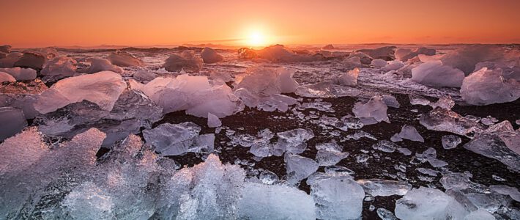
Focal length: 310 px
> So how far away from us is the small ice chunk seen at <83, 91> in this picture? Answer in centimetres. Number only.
286.6
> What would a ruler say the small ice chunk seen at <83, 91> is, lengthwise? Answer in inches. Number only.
34.6
